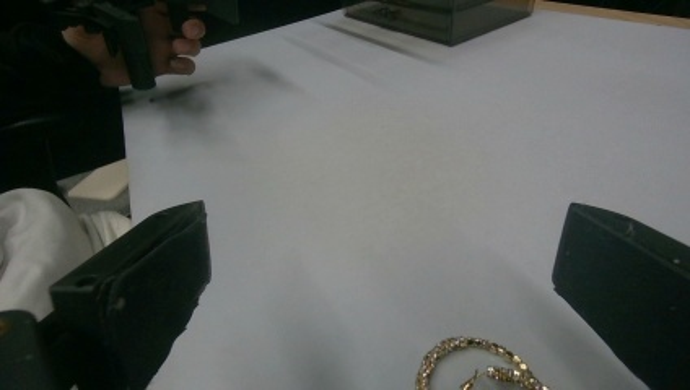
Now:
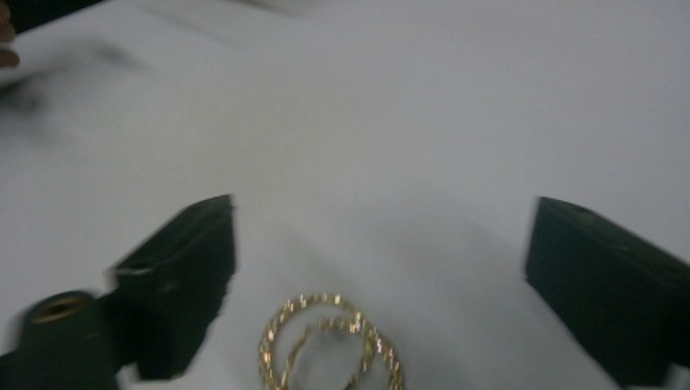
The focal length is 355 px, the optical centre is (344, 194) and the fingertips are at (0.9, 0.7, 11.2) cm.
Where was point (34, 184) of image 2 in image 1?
[196, 174]
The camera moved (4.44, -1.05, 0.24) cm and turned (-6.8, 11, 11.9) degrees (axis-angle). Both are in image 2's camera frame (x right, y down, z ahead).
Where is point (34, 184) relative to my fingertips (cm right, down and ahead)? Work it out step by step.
Same point in image 1: (196, 174)
Lens distortion: small
Corrected for the turn = (196, 174) rotated by (6.8, -11, -11.9) degrees = (101, 169)
Parallax in x = 101 - 34 = 67 px
Pixels from centre = 101 - 344 = -243 px
Depth = (focal length * move right - pixels from centre * move ahead) / parallax = (355 * 4.44 - (-243) * 0.24) / 67 = (1576.2 - (-58.32)) / 67 = 1634.52 / 67 = 24.4 cm
Right of the camera ~ -21.5 cm
Down from the camera ~ -0.7 cm
From the fingertips = (right, down, depth) - fingertips = (-21.5, -0.7, 24.4) - (0.9, 0.7, 11.2) = (-22.4, -1.4, 13.2) cm
If I closed now, would that point be between the fingertips? no
